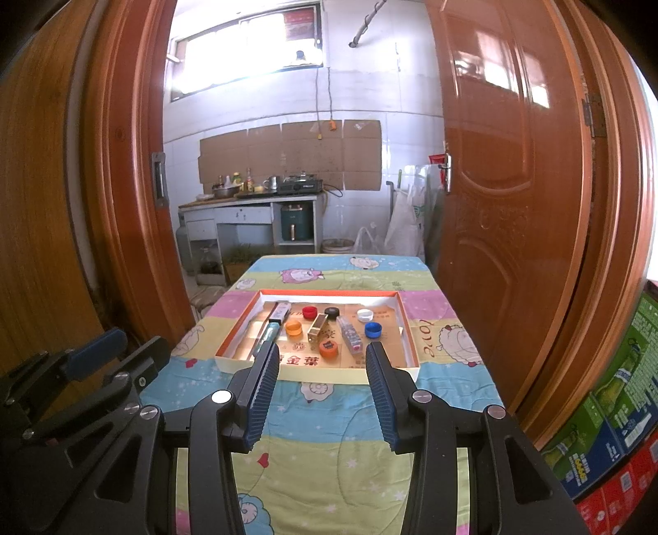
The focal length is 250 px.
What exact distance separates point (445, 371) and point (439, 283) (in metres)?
0.972

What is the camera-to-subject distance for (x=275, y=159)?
7.000 ft

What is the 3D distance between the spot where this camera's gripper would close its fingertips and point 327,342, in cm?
27.9

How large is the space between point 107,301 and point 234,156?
7.532 feet

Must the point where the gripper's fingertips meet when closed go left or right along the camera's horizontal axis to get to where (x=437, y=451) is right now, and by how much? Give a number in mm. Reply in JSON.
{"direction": "right", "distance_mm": 30}

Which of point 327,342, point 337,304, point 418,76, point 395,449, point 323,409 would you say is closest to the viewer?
point 395,449

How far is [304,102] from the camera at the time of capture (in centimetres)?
189.5

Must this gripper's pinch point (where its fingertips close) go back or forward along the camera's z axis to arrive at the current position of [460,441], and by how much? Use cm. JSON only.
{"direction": "back", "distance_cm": 6.6}

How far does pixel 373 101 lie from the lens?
1.825 m

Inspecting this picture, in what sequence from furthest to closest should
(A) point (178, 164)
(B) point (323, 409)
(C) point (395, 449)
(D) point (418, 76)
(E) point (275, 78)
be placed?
(A) point (178, 164) > (E) point (275, 78) > (D) point (418, 76) > (B) point (323, 409) > (C) point (395, 449)

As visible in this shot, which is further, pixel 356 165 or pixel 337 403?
pixel 356 165

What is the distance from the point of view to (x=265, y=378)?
0.317ft

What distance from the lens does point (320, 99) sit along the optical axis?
73.70 inches

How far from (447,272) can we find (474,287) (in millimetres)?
279

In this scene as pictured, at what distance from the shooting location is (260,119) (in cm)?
199.2

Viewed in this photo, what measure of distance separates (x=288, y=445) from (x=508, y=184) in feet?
2.663

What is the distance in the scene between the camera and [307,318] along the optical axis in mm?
489

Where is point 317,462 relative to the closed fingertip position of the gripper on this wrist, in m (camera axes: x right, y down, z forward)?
(-0.009, 0.162, 0.099)

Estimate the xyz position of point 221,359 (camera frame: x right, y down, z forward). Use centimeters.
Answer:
(-15.4, 11.5, 34.4)

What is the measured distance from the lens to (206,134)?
2.083m

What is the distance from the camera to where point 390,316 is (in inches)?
18.83

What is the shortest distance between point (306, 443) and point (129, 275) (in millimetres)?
354

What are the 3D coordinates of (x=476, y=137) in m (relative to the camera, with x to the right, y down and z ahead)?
(0.551, -0.521, 0.686)

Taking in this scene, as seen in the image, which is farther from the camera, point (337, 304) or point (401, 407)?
point (337, 304)

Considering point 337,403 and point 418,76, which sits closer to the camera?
point 337,403

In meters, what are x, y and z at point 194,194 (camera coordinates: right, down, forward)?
(-1.383, -0.935, 2.339)

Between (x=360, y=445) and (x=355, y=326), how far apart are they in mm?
239
